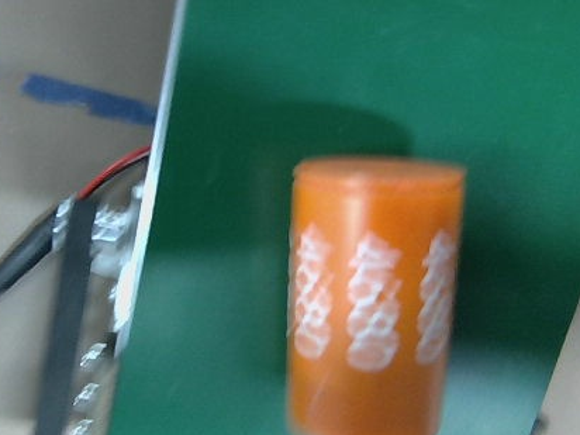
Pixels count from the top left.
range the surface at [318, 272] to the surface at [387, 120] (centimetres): 5.2
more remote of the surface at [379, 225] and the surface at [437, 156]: surface at [437, 156]
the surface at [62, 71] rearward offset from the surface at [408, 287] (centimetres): 7.3
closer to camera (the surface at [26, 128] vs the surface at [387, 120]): surface at [387, 120]
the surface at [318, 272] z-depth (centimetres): 17.9
